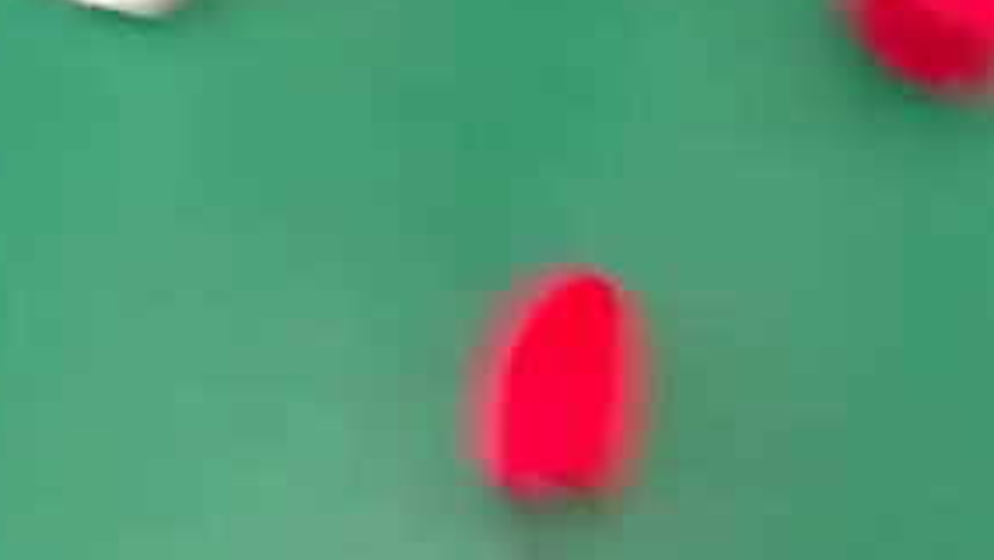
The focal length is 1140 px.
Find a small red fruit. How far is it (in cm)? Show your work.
Location: (561, 383)
Endpoints: (556, 271), (556, 498)
Apparent size = 498 - 271 = 227 px
Physical size: about 3.6 cm
Depth = focal length * physical size / apparent size = 1140 * 3.6 / 227 = 18.1 cm
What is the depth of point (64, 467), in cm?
20.6
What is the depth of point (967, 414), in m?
0.180
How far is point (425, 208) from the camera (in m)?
0.211
